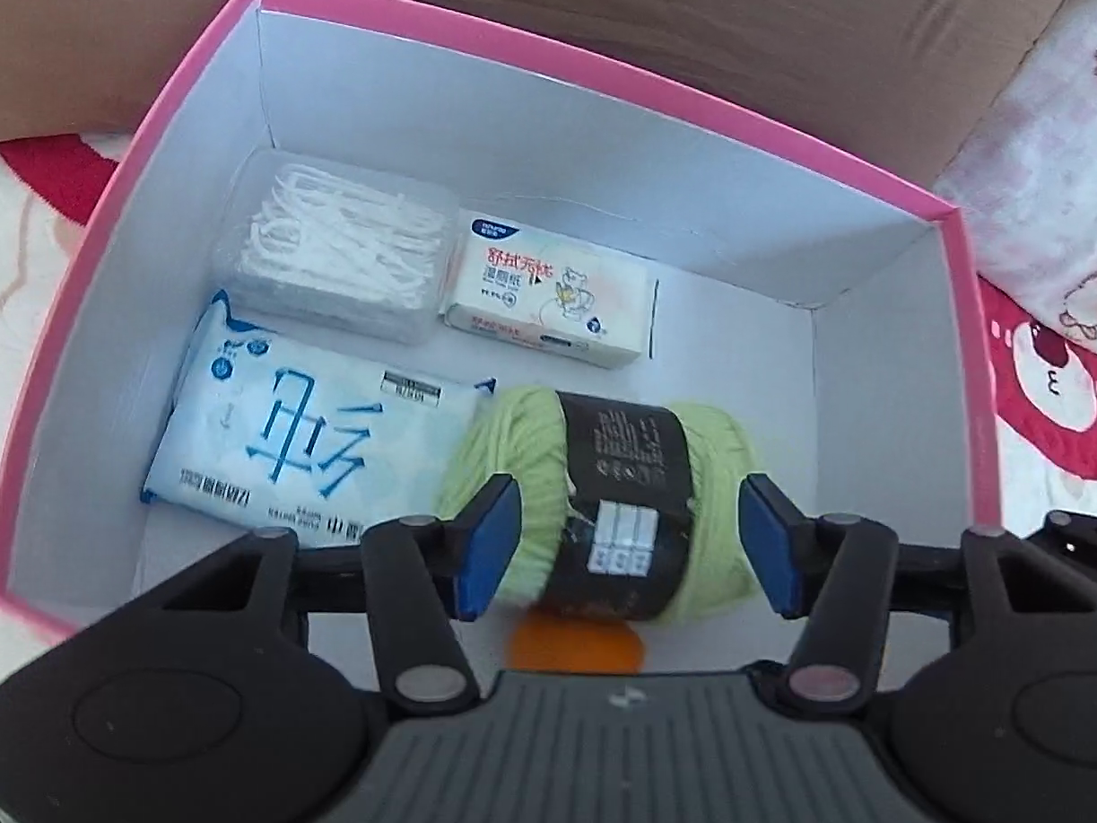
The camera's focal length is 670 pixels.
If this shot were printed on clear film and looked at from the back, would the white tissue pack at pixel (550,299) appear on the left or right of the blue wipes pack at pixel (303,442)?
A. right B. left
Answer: B.
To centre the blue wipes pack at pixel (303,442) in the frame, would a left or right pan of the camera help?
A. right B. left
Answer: B.
